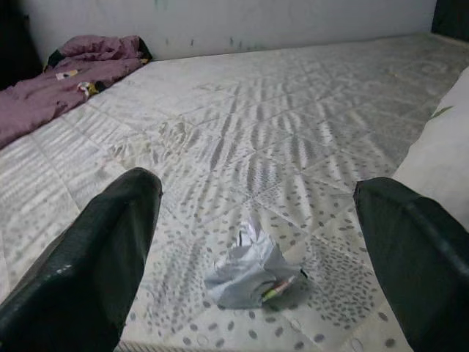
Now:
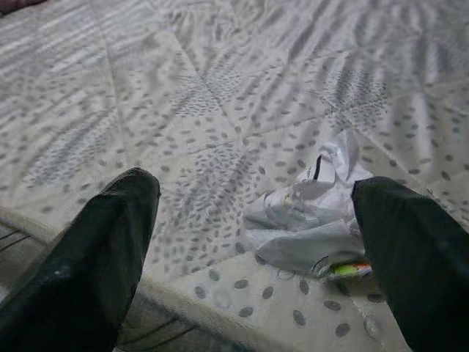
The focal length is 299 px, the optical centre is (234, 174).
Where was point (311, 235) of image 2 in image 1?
[245, 278]
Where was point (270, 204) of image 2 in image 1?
[217, 267]
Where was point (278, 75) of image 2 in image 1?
[205, 181]
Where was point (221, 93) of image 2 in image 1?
[169, 203]
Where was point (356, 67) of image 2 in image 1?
[257, 165]
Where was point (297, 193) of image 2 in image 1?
[232, 255]
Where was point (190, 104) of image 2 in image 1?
hidden
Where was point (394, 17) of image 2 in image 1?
[275, 125]
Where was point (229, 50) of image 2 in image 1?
[167, 169]
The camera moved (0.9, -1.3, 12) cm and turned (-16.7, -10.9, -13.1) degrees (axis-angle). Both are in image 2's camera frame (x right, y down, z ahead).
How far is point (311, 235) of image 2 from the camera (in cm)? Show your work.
Match in image 1: (245, 278)
Lens distortion: small
Without the rotation = (245, 278) rotated by (16.7, 10.9, 13.1) degrees = (287, 195)
Shift in y = 195 - 235 = -40 px
Pixels from centre = 195 - 174 = 21 px
Depth = (focal length * move down - pixels from centre * move ahead) / shift = (299 * (-1.3) - 21 * 12) / (-40) = (-388.7 - 252) / (-40) = -640.7 / (-40) = 16.0 cm
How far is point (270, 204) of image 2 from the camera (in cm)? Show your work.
Match in image 1: (217, 267)
Lens distortion: small
Without the rotation = (217, 267) rotated by (16.7, 10.9, 13.1) degrees = (263, 178)
Shift in y = 178 - 204 = -26 px
Pixels from centre = 178 - 174 = 4 px
Depth = (focal length * move down - pixels from centre * move ahead) / shift = (299 * (-1.3) - 4 * 12) / (-26) = (-388.7 - 48) / (-26) = -436.7 / (-26) = 16.8 cm
